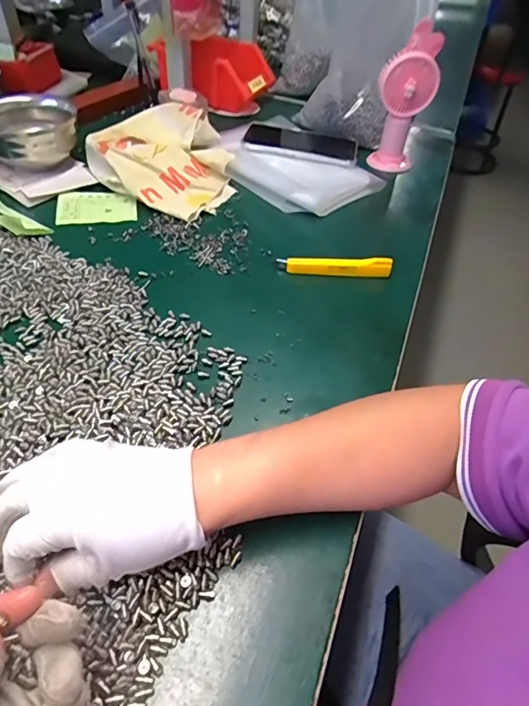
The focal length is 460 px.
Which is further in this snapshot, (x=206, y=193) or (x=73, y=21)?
(x=73, y=21)

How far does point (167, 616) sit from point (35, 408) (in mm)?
191

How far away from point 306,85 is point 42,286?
68.2cm

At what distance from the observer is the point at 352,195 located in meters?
0.604

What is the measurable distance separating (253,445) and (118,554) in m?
0.098

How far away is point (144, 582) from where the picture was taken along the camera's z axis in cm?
28.2

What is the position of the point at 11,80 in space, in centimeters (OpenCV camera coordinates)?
(-39.2, -42.2, 70.8)

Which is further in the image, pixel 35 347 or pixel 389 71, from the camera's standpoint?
pixel 389 71

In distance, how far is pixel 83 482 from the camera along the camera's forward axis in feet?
0.902

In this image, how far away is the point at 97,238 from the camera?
1.736ft

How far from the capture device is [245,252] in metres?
0.526

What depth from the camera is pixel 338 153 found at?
73.9 cm

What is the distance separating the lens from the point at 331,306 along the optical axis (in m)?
0.467

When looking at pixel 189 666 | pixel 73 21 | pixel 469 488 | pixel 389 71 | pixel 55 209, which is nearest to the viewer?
pixel 189 666

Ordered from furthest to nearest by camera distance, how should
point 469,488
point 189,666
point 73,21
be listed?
point 73,21 → point 469,488 → point 189,666

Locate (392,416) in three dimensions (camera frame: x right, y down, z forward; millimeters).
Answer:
(89, 44, 318)

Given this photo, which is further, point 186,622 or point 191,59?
point 191,59

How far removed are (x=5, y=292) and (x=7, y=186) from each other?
0.213 m

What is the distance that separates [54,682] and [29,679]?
2.7 centimetres

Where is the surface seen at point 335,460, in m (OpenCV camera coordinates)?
(0.046, 0.070, 0.298)

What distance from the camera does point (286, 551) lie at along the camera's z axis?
30.5 cm

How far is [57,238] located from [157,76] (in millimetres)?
476

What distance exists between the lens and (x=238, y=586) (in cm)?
29.2
